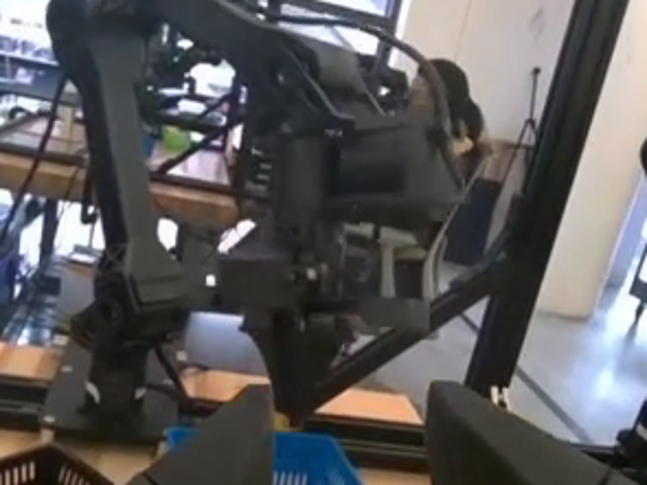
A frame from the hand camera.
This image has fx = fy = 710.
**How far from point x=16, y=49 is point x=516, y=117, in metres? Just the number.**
2.794

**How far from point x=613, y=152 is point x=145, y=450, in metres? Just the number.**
3.974

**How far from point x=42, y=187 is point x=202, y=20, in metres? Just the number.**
1.390

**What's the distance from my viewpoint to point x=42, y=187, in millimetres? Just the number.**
1795

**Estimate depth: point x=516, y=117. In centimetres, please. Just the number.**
414.2

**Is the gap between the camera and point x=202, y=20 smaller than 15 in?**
no

